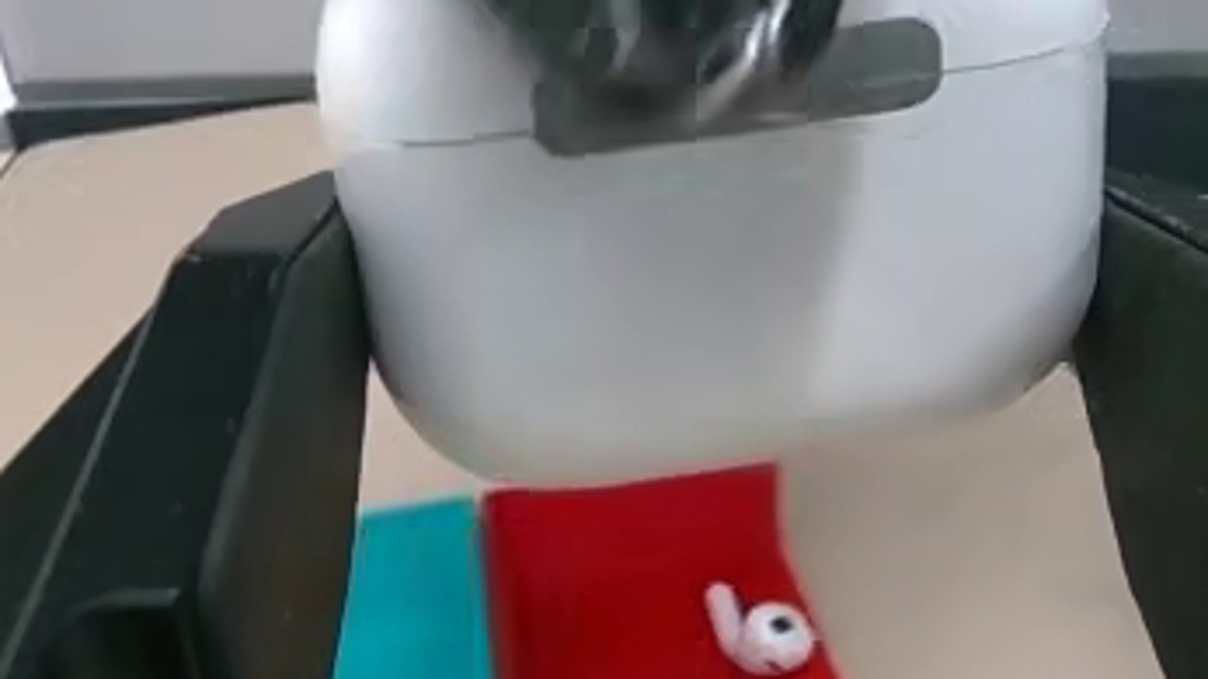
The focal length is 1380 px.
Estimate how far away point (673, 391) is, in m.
0.09
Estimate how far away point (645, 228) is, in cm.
8.5
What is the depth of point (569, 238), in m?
0.09
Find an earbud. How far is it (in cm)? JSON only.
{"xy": [767, 642], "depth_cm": 29.3}
